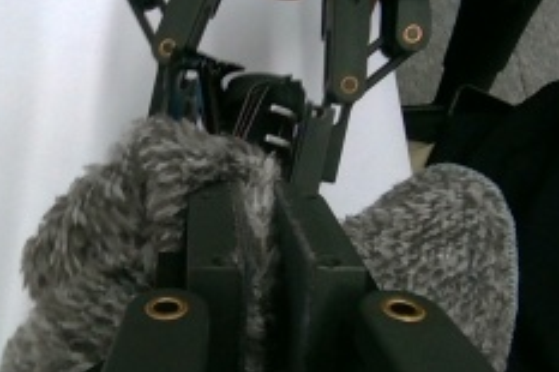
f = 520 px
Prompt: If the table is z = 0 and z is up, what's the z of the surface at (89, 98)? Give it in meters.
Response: 0.000

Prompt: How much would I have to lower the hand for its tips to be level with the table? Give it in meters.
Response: 0.142

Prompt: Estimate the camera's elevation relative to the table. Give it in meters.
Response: 0.251

